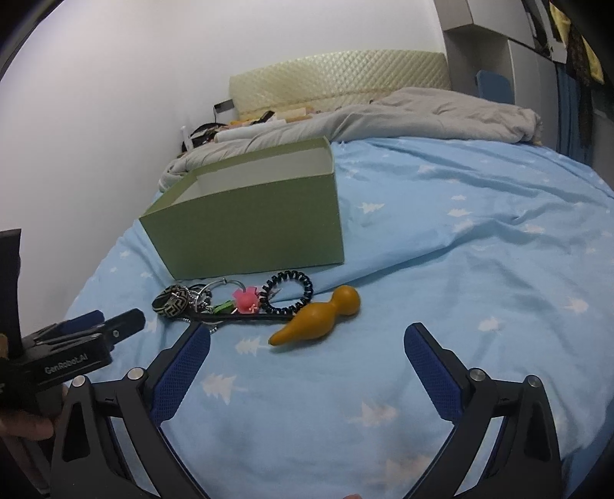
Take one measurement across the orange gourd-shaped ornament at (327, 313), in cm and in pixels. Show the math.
True span ≈ 8.4 cm
Opposite edges: (270, 345), (358, 296)
Span in pixels = √((358 − 270)² + (345 − 296)²) = 101 px
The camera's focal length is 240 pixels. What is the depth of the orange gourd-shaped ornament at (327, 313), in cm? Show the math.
Distance from the camera = focal length × true span ÷ span in pixels = 240 × 8.4 ÷ 101 = 20.0 cm
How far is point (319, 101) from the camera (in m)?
1.472
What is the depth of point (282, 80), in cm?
138.4
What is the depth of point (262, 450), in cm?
12.1
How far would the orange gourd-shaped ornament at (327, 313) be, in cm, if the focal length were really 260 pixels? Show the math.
Distance from the camera = focal length × true span ÷ span in pixels = 260 × 8.4 ÷ 101 = 21.6 cm
